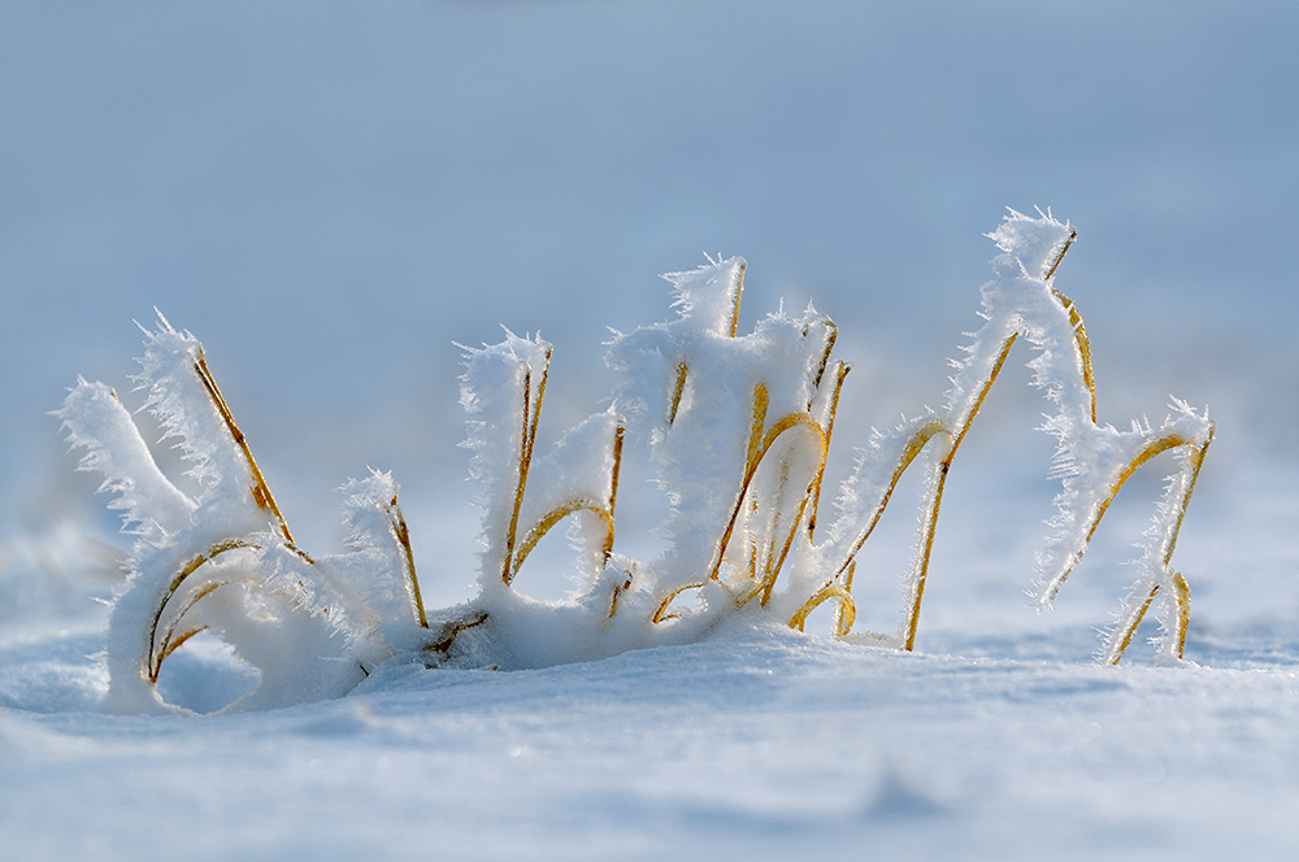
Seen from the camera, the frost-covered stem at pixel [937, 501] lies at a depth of 19.4 centimetres.
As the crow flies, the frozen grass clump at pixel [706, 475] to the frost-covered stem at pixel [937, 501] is 3.8 centimetres.
